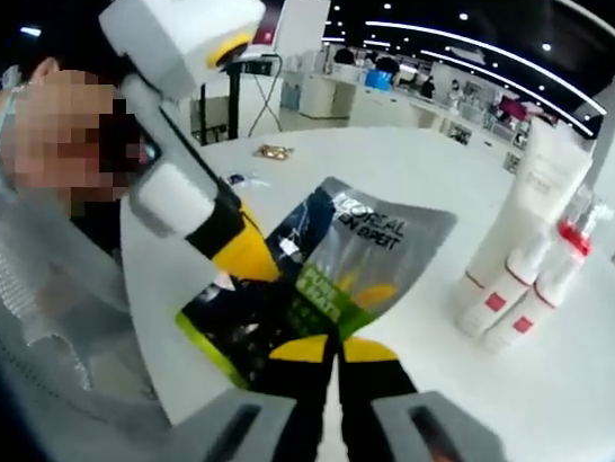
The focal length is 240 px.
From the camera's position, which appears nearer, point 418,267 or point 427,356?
point 418,267

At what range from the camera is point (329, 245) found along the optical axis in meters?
0.152

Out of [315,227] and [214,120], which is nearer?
[315,227]

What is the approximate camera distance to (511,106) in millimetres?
2659

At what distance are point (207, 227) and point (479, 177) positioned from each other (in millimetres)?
676

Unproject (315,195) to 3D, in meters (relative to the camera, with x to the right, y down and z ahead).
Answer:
(0.006, -0.027, 0.178)

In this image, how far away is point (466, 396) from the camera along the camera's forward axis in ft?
0.396

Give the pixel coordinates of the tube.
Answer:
(537, 192)

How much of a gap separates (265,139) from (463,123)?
7.826 feet

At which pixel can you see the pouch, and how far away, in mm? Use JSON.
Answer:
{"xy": [318, 282], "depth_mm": 143}

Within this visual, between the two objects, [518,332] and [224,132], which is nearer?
[518,332]

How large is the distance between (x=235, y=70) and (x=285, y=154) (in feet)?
1.423

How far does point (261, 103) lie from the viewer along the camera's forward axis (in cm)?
181.2

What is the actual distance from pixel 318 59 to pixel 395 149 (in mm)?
3692

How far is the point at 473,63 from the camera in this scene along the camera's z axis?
3370 millimetres

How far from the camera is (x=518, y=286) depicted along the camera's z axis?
114mm

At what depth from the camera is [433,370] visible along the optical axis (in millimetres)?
143

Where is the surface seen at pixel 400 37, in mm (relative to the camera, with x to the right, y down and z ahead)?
(2132, -4801, 4010)

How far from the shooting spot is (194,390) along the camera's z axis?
0.392 ft
